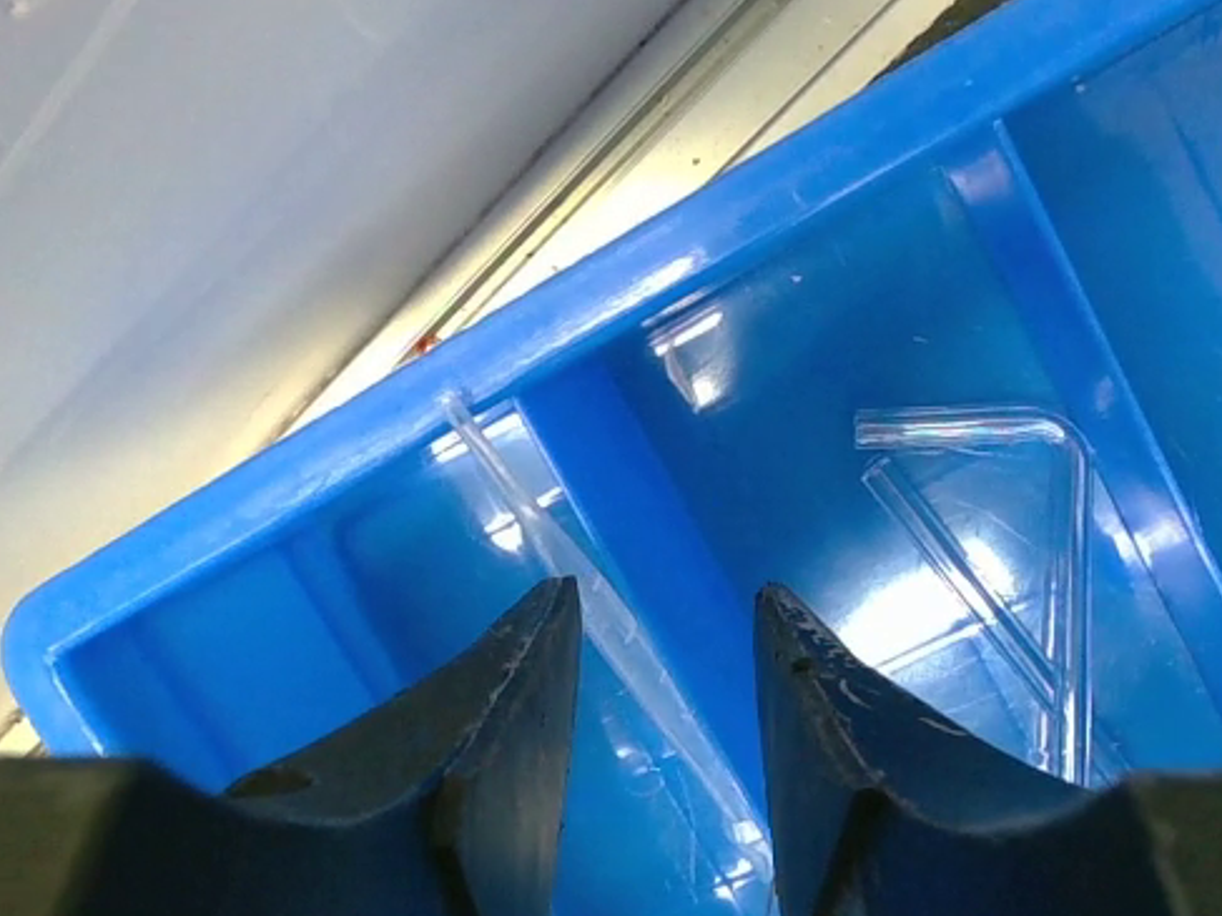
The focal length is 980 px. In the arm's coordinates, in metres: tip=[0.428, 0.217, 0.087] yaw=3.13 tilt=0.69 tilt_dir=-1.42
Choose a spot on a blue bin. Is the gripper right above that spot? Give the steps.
Blue bin: at (1160, 214)
Going straight down, the gripper lands at: (709, 509)
Offset right in the image ≈ 0.088 m
Offset up in the image ≈ 0.063 m
Image right, in the arm's axes = (cos(yaw), sin(yaw)) = (cos(3.13), sin(3.13)) = (-1.000, 0.012)
Image up, in the arm's axes = (-sin(yaw), cos(yaw)) = (-0.012, -1.000)
Move = offset right × image right + offset up × image up = 0.088 × (-1.000, 0.012) + 0.063 × (-0.012, -1.000) = (-0.089, -0.062) m
Goal = tip + move = (0.428, 0.217) + (-0.089, -0.062) = (0.339, 0.155) m
Distance to move = √((-0.089)² + (-0.062)²) = 0.108 m
Lined up (within 0.02 m)? 0.108 ≥ 0.02, so no
